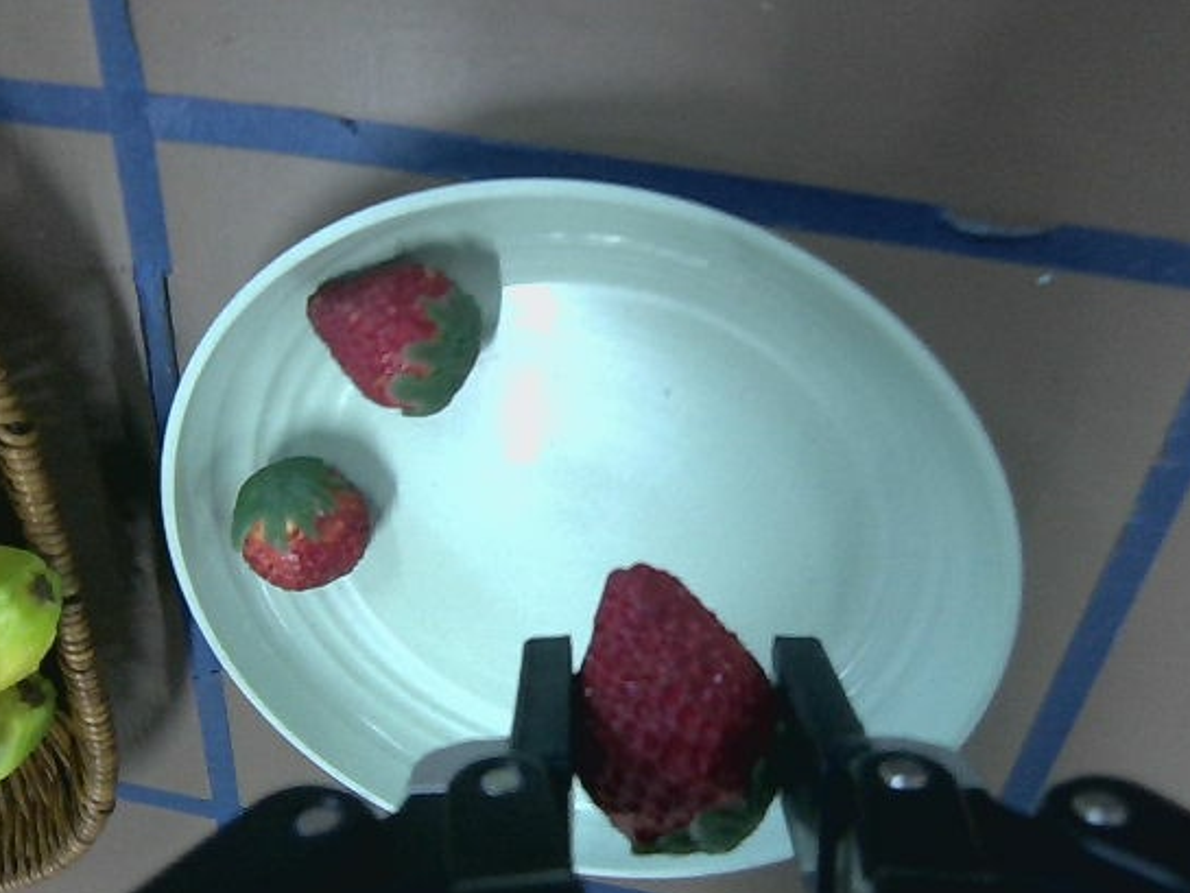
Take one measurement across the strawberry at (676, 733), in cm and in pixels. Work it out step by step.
Real size ≈ 3.8 cm
Opposite edges: (673, 851), (681, 582)
Apparent size = √((681 - 673)² + (851 - 582)²) = 269 px
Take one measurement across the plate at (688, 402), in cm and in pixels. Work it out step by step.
Real size ≈ 18.5 cm
Opposite edges: (164, 525), (982, 434)
Apparent size = √((982 - 164)² + (525 - 434)²) = 823 px
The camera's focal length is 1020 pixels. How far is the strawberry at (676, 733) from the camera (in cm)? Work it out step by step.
Distance from the camera = focal length · real size / apparent size = 1020 · 3.8 / 269 = 14.4 cm
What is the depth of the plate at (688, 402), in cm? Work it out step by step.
Distance from the camera = focal length · real size / apparent size = 1020 · 18.5 / 823 = 22.9 cm
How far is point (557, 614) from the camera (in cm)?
26.5
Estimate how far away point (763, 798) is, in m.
0.14
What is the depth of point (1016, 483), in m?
0.23
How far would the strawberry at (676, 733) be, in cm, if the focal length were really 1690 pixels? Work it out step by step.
Distance from the camera = focal length · real size / apparent size = 1690 · 3.8 / 269 = 23.9 cm
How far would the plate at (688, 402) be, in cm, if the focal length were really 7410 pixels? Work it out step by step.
Distance from the camera = focal length · real size / apparent size = 7410 · 18.5 / 823 = 166.6 cm
